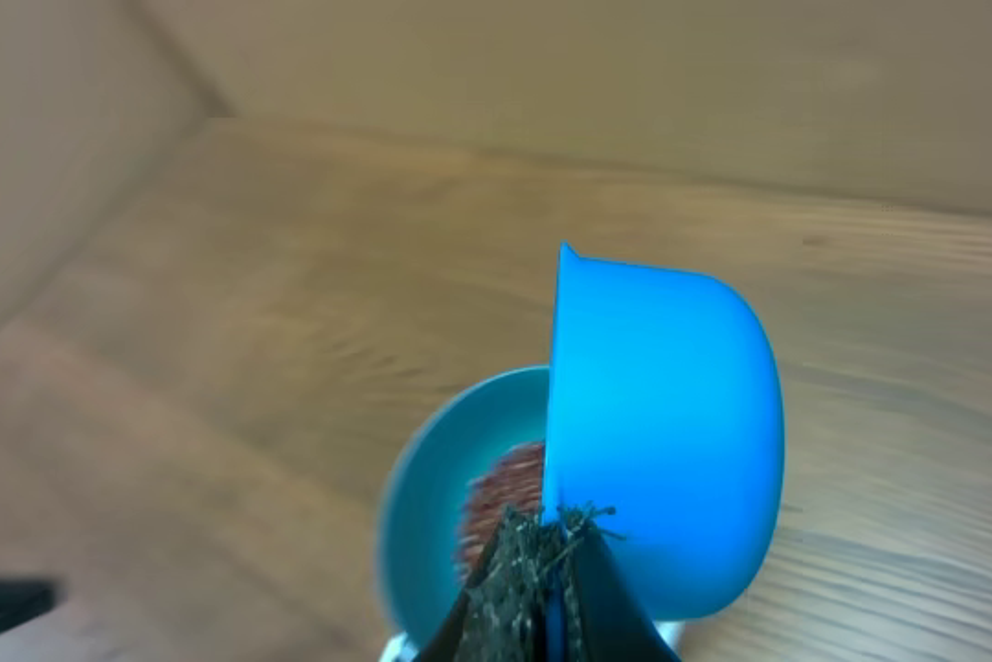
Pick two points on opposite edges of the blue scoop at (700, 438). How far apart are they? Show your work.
Real size ≈ 4.4 cm
Edge pixels: (548, 427), (783, 444)
Size in pixels = √((783 - 548)² + (444 - 427)²) = 236 px
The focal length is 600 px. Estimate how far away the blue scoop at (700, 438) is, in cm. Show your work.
Distance = focal length × real size / size in pixels = 600 × 4.4 / 236 = 11.2 cm
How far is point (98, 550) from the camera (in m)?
0.499
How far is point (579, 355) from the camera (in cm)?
10.7
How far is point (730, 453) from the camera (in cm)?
10.4
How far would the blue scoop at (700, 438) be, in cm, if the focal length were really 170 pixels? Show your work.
Distance = focal length × real size / size in pixels = 170 × 4.4 / 236 = 3.2 cm
